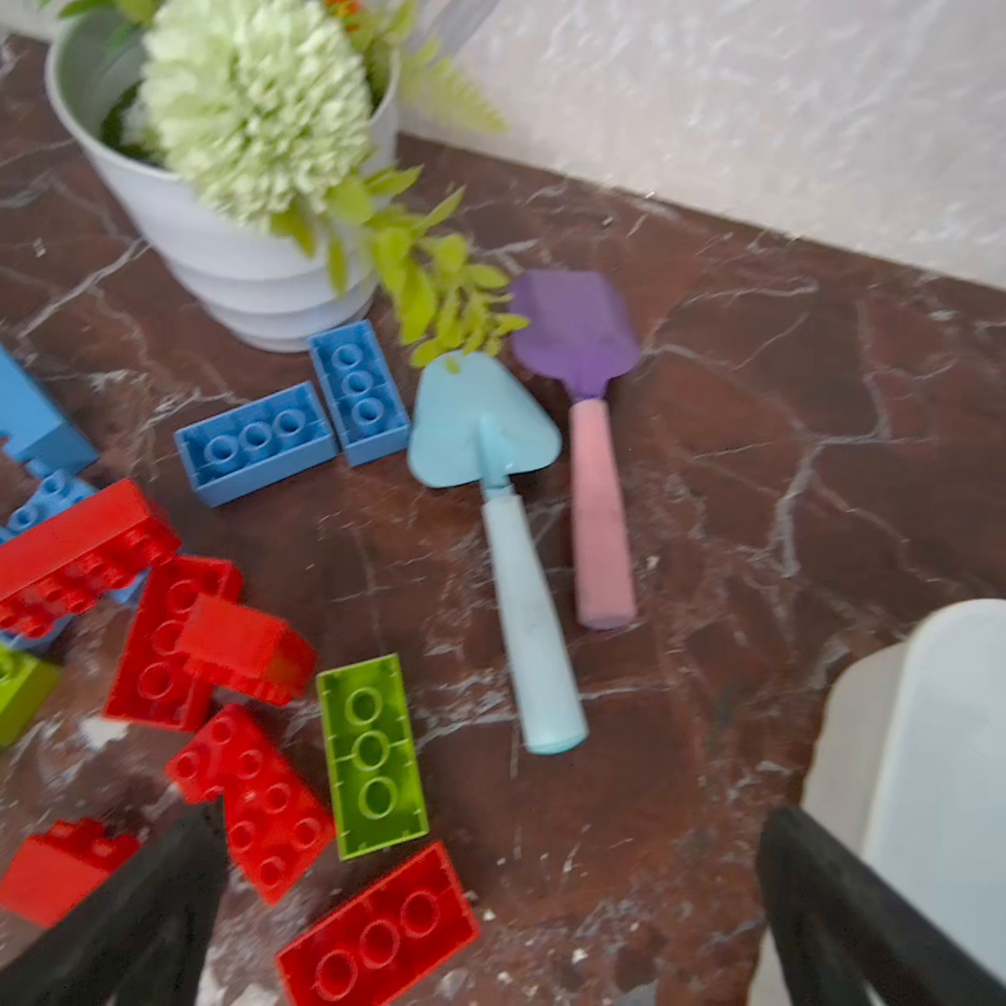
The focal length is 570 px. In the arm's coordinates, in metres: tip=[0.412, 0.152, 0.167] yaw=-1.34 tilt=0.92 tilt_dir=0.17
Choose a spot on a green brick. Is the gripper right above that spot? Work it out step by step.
Green brick: pixel (380, 808)
Going straight down, the gripper lands at: (450, 811)
Error right in the image ≈ -0.027 m
Error up in the image ≈ 0.001 m
Image right, in the arm's axes = (cos(yaw), sin(yaw)) = (cos(-1.34), sin(-1.34)) = (0.229, -0.973)
Image up, in the arm's axes = (-sin(yaw), cos(yaw)) = (0.973, 0.229)
Move = error right × image right + error up × image up = -0.027 × (0.229, -0.973) + 0.001 × (0.973, 0.229) = (-0.005, 0.026) m
Goal = tip + move = (0.412, 0.152) + (-0.005, 0.026) = (0.407, 0.178) m
Distance to move = √((-0.005)² + 0.026²) = 0.026 m
Lined up (within 0.02 m)? 0.026 ≥ 0.02, so no
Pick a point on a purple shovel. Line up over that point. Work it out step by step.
Purple shovel: pixel (581, 347)
Going straight down, the gripper lands at: (450, 811)
Error right in the image ≈ 0.064 m
Error up in the image ≈ 0.201 m
Image right, in the arm's axes = (cos(yaw), sin(yaw)) = (cos(-1.34), sin(-1.34)) = (0.229, -0.973)
Image up, in the arm's axes = (-sin(yaw), cos(yaw)) = (0.973, 0.229)
Move = error right × image right + error up × image up = 0.064 × (0.229, -0.973) + 0.201 × (0.973, 0.229) = (0.210, -0.016) m
Goal = tip + move = (0.412, 0.152) + (0.210, -0.016) = (0.622, 0.136) m
Distance to move = √(0.210² + (-0.016)²) = 0.211 m
Lined up already (within 0.02 m)? 0.211 ≥ 0.02, so no
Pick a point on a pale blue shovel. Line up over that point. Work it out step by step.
Pale blue shovel: pixel (485, 434)
Going straight down, the gripper lands at: (450, 811)
Error right in the image ≈ 0.014 m
Error up in the image ≈ 0.150 m
Image right, in the arm's axes = (cos(yaw), sin(yaw)) = (cos(-1.34), sin(-1.34)) = (0.229, -0.973)
Image up, in the arm's axes = (-sin(yaw), cos(yaw)) = (0.973, 0.229)
Move = error right × image right + error up × image up = 0.014 × (0.229, -0.973) + 0.150 × (0.973, 0.229) = (0.149, 0.021) m
Goal = tip + move = (0.412, 0.152) + (0.149, 0.021) = (0.561, 0.173) m
Distance to move = √(0.149² + 0.021²) = 0.150 m
Lined up already (within 0.02 m)? 0.150 ≥ 0.02, so no
